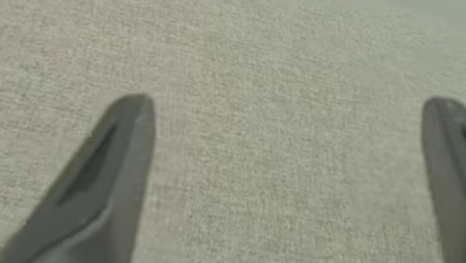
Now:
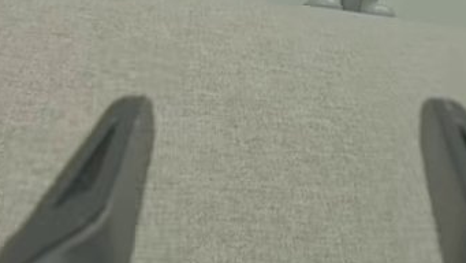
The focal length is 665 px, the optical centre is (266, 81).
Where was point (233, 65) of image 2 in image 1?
[215, 6]
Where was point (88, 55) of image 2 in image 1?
out of view
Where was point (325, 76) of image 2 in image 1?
[300, 31]
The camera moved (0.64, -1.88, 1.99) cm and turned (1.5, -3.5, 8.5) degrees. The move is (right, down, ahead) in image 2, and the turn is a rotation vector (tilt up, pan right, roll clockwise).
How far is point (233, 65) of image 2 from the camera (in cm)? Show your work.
Match in image 1: (215, 6)
Lens distortion: small
Corrected for the turn = (215, 6) rotated by (-1.5, 3.5, -8.5) degrees = (246, 29)
Parallax in y = 29 - 65 = -36 px
Pixels from centre = 29 - 81 = -52 px
Depth = (focal length × move down - pixels from centre × move ahead) / parallax = (665 × (-1.88) - (-52) × 1.99) / (-36) = (-1250.2 - (-103.48)) / (-36) = -1146.72 / (-36) = 31.9 cm
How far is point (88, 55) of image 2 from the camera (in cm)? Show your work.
Match in image 1: out of view, so can't triangulate
Depth by eye ≈ 31.0 cm
